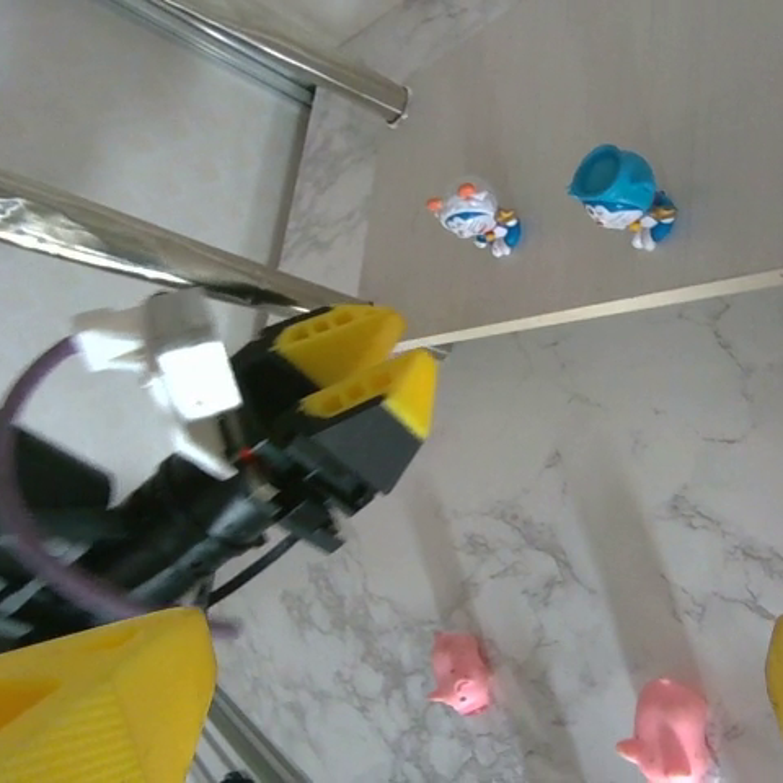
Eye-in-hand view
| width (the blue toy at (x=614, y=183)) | 27 mm. |
